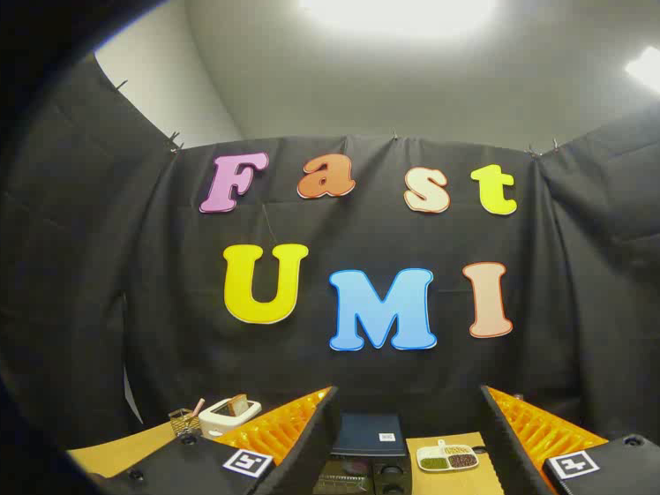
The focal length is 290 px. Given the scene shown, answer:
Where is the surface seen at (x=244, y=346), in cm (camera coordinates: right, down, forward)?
(-32.8, 38.5, 96.2)

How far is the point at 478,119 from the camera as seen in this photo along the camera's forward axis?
95.08 inches

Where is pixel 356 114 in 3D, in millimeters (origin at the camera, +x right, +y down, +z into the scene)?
(180, -1682, 2887)

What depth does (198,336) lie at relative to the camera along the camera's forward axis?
995mm

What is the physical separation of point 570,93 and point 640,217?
7.458 ft

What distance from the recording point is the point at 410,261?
1.03m

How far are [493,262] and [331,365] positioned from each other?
75.4cm

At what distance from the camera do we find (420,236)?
3.542 ft

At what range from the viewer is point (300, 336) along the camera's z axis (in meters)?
0.95

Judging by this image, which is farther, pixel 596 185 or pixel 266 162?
pixel 266 162

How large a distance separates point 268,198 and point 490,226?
0.96m

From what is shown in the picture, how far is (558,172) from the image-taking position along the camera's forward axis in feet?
3.38

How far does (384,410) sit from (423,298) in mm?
473

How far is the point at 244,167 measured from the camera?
4.532 ft

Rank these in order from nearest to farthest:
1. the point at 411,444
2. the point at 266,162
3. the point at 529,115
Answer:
the point at 411,444 → the point at 266,162 → the point at 529,115

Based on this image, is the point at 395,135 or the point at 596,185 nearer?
the point at 596,185

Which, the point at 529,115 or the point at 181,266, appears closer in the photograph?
the point at 181,266

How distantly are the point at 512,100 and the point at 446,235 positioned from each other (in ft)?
7.36

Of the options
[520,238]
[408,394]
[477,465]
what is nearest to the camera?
[477,465]

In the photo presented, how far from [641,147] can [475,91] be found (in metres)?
2.11

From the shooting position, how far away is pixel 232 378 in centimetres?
91.4

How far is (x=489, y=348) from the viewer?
0.84 metres

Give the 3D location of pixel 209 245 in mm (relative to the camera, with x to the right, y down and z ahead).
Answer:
(-522, -22, 1167)
